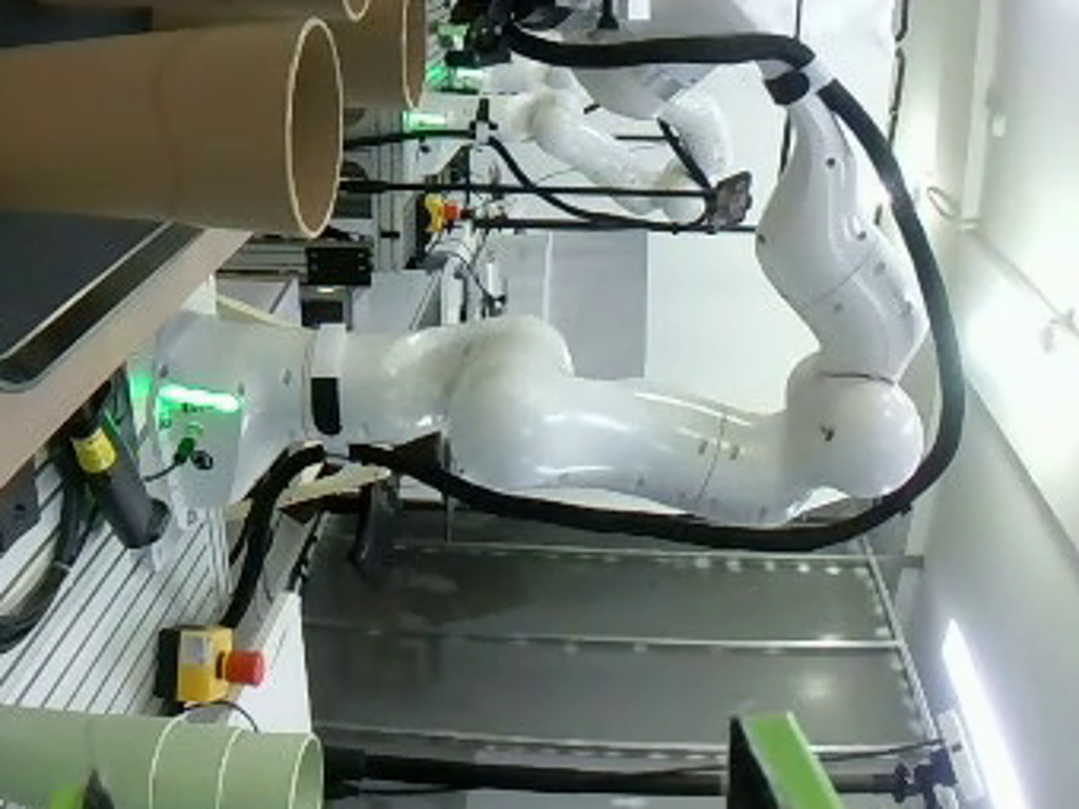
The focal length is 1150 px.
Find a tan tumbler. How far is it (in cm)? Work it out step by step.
Position in the image: (198, 125)
Opposite edges: (141, 36), (141, 217)
Apparent span = 217 - 36 = 181 px
True span ≈ 6.9 cm
Distance from the camera = focal length · true span / apparent span = 1150 · 6.9 / 181 = 43.8 cm
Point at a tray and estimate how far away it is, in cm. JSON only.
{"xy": [30, 280], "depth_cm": 54.6}
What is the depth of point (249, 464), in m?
1.041
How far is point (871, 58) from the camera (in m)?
4.211
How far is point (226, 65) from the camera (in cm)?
39.8
